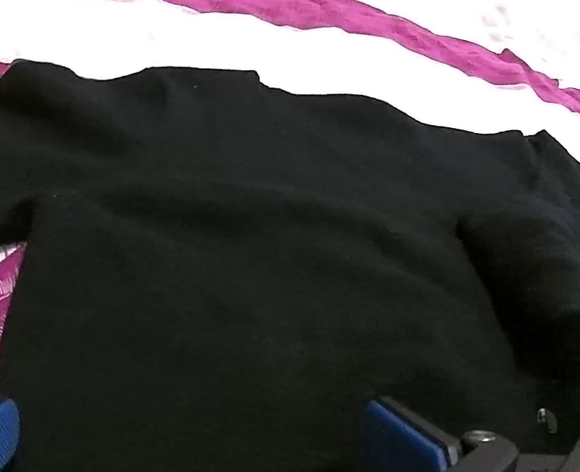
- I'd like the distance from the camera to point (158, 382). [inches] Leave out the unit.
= 6.6
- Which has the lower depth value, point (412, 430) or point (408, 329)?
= point (412, 430)
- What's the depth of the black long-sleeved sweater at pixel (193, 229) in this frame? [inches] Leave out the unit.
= 9.0
